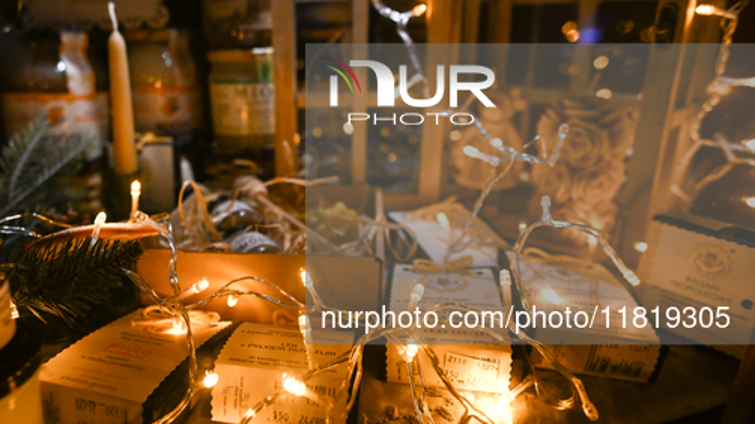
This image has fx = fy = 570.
Let me know the depth of the evergreen sprig seen at (x=71, y=277). Answer in cm. Roughly is fine. Spell it out.
=> thirty-five centimetres
